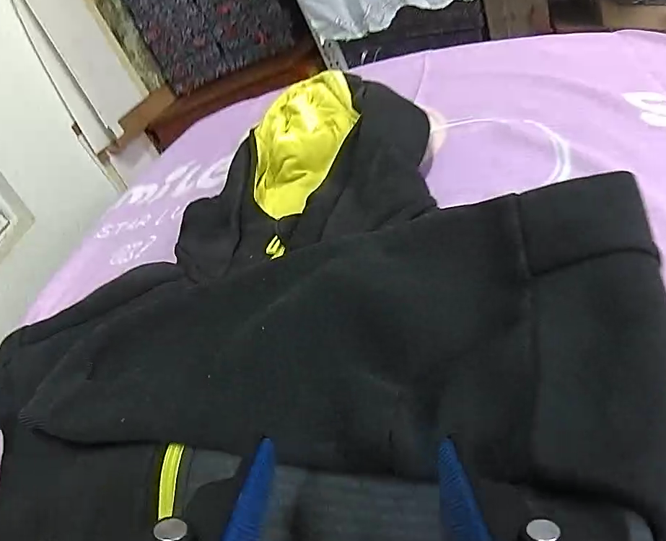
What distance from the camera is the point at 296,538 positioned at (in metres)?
0.128

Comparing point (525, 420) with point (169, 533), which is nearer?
point (169, 533)

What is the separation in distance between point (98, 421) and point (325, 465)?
0.143 metres

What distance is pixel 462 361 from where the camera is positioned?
5.98 inches

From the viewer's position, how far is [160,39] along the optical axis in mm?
1294

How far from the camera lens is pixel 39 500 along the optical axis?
19.0 cm

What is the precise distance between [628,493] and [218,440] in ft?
0.494

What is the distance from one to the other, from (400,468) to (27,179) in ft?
4.345

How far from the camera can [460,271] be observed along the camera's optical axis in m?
0.181

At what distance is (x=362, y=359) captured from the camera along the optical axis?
6.64 inches

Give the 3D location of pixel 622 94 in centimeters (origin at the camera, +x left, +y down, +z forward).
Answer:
(-23.3, -15.6, 28.9)

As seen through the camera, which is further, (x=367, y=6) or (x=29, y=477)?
(x=367, y=6)

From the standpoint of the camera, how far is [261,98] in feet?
1.998

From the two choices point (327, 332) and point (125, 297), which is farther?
point (125, 297)

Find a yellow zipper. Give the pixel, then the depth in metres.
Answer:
(172, 471), 0.164 metres

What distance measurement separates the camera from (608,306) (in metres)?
0.136

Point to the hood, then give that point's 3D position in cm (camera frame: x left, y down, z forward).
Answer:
[309,146], at (1.9, -9.5, 32.9)

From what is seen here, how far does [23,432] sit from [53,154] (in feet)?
3.834

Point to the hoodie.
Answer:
(359, 334)

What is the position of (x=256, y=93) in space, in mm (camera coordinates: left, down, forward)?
(222, -517, 1199)
